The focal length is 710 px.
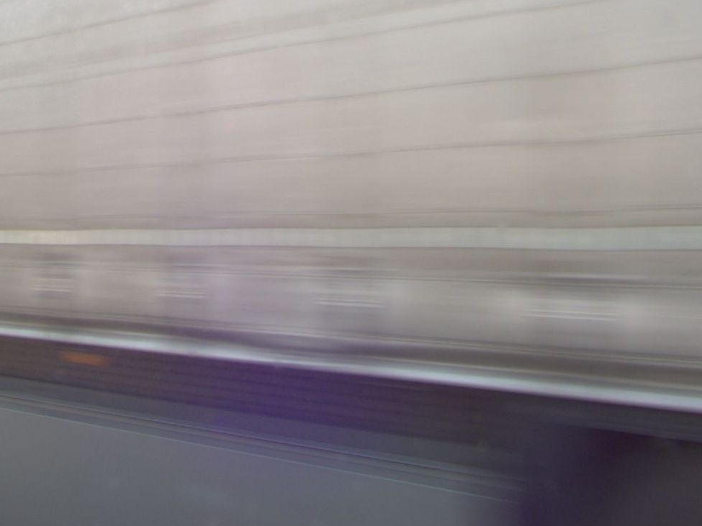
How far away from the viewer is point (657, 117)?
1727mm

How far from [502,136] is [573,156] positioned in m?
0.17

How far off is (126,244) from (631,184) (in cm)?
139

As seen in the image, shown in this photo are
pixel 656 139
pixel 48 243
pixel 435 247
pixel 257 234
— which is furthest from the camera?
pixel 48 243

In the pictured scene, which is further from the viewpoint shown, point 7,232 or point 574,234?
point 7,232

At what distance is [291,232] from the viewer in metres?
2.01

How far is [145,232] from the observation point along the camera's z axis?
7.08 feet

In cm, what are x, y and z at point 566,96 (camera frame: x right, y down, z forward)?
(50, -38, 179)

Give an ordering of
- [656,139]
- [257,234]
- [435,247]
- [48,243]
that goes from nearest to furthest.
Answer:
[656,139] → [435,247] → [257,234] → [48,243]

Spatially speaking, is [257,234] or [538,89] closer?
[538,89]

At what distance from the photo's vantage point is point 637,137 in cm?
175

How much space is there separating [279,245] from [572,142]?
792 millimetres

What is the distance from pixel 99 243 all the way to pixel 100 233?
0.18 feet

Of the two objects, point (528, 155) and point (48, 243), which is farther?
point (48, 243)

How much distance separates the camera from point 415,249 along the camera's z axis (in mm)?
1863

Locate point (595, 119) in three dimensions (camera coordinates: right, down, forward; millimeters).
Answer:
(559, -327, 1778)

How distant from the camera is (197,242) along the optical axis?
2.08m

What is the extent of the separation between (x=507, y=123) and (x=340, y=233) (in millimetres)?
503

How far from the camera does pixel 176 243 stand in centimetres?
210

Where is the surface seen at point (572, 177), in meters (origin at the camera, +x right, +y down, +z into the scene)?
(0.51, -0.20, 1.79)

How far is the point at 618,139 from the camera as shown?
5.75 ft

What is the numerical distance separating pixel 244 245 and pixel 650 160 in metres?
1.03

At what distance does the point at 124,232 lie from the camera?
2.21m
